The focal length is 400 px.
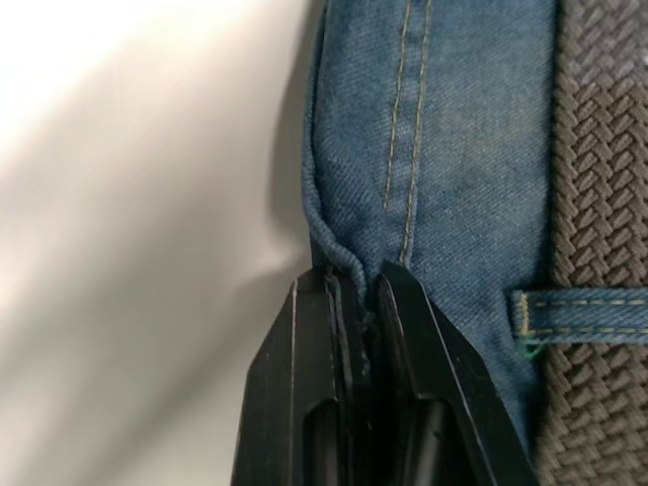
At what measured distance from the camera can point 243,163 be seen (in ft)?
0.41

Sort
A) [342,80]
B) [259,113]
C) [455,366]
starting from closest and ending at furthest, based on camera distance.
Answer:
[455,366]
[342,80]
[259,113]

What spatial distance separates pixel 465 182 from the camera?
10.1cm

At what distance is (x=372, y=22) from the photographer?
0.306ft

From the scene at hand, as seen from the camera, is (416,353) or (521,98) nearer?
(416,353)

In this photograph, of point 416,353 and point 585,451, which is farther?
point 585,451

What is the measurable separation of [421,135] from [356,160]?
0.85 inches

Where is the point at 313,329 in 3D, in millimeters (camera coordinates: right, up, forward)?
(-1, -15, 65)

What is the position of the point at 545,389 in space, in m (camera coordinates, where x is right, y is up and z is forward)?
(0.058, -0.038, 0.098)

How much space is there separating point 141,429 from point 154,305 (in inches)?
1.51

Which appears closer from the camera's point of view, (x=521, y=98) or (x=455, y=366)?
(x=455, y=366)

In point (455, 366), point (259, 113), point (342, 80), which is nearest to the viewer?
point (455, 366)

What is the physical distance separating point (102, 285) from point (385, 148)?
0.09m

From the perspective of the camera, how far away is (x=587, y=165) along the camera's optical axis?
0.10 m

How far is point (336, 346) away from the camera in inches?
2.53

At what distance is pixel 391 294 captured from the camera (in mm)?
73

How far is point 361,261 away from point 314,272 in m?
0.01

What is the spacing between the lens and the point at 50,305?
0.12 m

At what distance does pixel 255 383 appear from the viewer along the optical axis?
6.1cm

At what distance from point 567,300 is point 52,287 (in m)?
0.15

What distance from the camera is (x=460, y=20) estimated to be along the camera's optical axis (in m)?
0.10

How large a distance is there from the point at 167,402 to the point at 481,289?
0.321 ft

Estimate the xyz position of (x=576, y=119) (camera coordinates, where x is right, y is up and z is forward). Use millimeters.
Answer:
(70, 33, 104)
